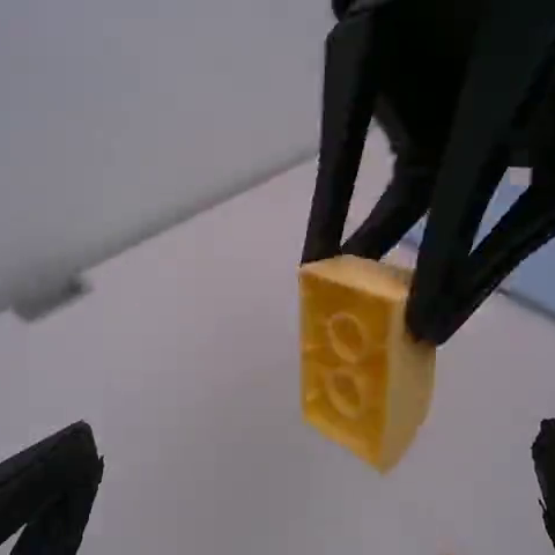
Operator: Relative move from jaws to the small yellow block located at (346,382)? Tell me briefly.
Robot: 7 mm right, 0 mm up and 20 mm forward.
